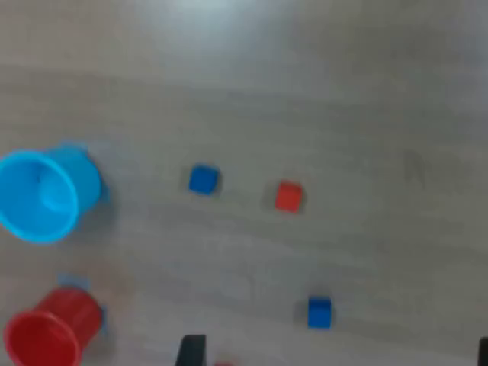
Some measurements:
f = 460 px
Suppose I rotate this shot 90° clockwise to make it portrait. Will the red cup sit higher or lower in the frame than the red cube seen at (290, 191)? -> higher
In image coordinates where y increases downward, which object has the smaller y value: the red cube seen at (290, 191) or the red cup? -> the red cube
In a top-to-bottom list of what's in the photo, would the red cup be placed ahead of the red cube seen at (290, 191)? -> no
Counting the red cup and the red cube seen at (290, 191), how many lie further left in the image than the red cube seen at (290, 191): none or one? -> one
